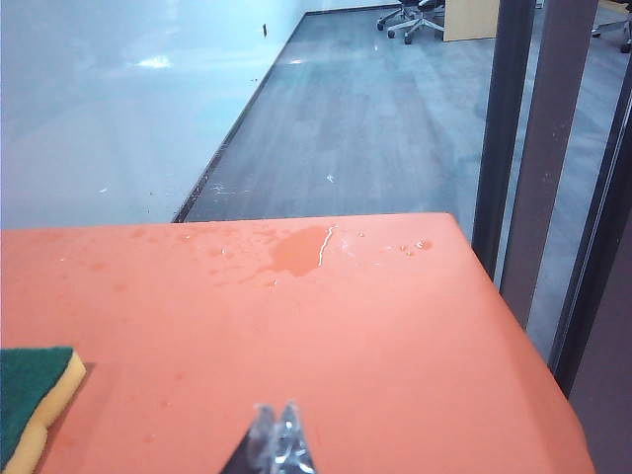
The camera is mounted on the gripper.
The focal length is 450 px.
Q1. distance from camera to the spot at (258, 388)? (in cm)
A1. 31.3 centimeters.

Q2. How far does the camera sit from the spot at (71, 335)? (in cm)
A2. 37.5 centimeters.

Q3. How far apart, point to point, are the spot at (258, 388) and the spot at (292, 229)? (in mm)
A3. 205 millimeters.

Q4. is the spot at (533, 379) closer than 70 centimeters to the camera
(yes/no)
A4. Yes.

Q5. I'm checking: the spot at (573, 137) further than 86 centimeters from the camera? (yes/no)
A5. No.

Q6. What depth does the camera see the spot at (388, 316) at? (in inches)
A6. 14.2 inches.

